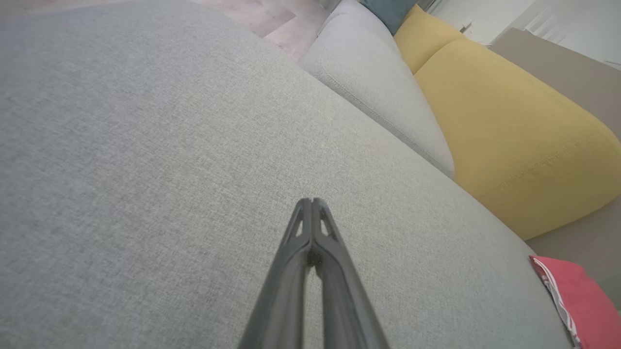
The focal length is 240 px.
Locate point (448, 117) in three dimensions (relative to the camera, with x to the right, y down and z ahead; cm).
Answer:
(57.5, -28.3, 97.7)

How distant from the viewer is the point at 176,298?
12.9cm

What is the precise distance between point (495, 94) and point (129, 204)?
1083 mm

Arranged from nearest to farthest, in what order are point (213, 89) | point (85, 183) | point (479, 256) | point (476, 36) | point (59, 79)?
point (85, 183)
point (59, 79)
point (213, 89)
point (479, 256)
point (476, 36)

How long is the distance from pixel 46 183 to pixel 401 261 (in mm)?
270

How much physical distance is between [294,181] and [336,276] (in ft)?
0.51

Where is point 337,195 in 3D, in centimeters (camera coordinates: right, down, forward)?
(2.8, 1.0, 23.8)

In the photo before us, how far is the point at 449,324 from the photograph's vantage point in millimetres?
225

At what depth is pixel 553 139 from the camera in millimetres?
583

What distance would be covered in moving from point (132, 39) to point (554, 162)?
0.88 meters

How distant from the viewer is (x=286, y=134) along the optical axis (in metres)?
0.25

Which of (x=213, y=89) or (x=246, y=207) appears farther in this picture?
(x=213, y=89)

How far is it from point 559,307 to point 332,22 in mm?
1348

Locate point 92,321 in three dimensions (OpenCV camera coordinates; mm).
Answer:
(-104, 65, 107)

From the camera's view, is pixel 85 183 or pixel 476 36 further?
pixel 476 36

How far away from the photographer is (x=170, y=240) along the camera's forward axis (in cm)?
14.0

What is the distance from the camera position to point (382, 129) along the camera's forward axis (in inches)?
17.23

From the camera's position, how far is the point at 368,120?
420 millimetres

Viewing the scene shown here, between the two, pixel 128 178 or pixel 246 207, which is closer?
pixel 128 178

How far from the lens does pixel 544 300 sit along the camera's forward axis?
39.3cm

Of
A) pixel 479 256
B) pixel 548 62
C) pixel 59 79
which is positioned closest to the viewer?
pixel 59 79

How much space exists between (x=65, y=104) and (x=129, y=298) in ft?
0.44

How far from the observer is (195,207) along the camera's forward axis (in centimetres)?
15.7
